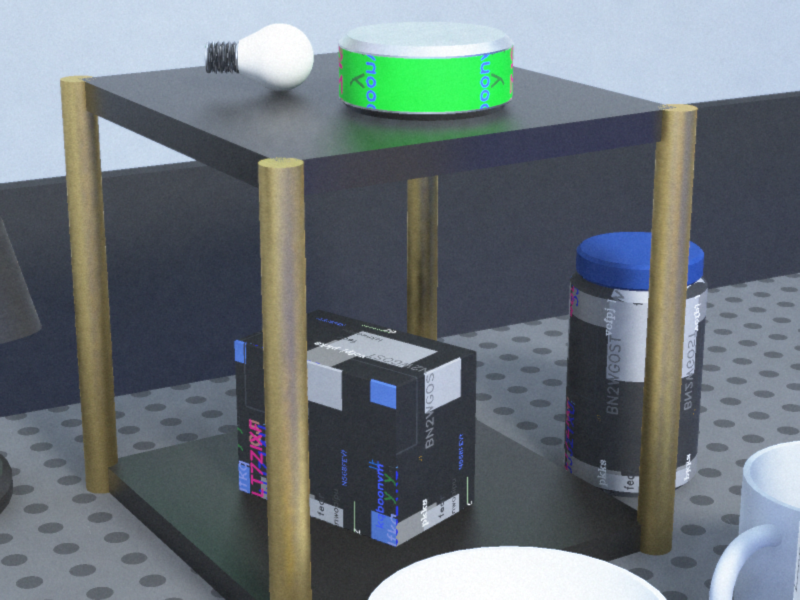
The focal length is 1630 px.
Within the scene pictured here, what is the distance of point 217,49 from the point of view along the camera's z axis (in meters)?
0.829

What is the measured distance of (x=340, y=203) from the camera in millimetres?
1307

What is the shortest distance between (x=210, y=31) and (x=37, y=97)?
17.60 inches

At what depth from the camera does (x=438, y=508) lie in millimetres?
861

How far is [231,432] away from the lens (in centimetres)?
98.2

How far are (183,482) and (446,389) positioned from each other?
17.0 cm

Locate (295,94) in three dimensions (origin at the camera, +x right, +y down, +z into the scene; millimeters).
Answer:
(-53, -104, 830)

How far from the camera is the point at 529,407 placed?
3.487 feet

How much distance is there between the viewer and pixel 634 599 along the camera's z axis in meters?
0.747

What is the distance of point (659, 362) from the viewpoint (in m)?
0.831

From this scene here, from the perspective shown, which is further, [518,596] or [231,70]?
[231,70]

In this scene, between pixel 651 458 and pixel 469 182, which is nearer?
pixel 651 458

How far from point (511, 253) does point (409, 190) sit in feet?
1.329

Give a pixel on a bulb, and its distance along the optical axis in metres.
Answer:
(265, 57), 0.818 metres

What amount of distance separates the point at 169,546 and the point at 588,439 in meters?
0.242

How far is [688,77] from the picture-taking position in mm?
3641

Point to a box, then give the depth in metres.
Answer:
[371, 426], 0.827 metres

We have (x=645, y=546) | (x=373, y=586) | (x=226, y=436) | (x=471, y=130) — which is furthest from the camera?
(x=226, y=436)

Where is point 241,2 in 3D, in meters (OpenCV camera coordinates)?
(-0.358, -0.673, 3.697)
